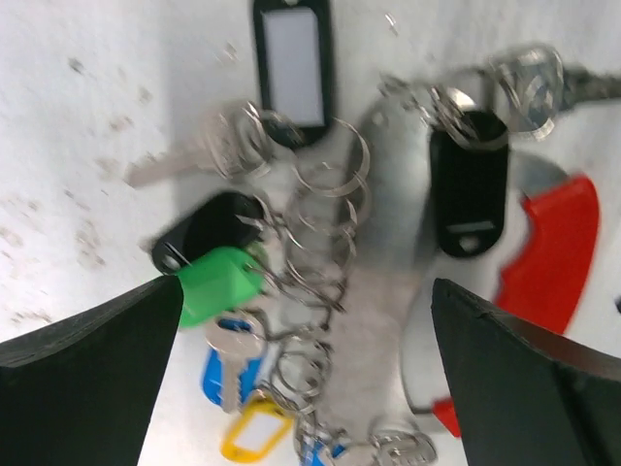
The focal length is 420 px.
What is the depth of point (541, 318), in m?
0.147
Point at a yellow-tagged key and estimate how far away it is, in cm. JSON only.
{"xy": [260, 427], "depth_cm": 19.3}
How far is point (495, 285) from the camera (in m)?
0.146
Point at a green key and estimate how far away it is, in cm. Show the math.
Position in the image: (220, 281)
Edge pixels: (183, 297), (257, 263)
Span in the image = √((257 − 183)² + (297 − 263)²) = 81 px
Real span ≈ 3.0 cm
Distance from the camera = focal length × real span ÷ span in the image = 420 × 3.0 ÷ 81 = 15.6 cm
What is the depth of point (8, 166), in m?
0.146
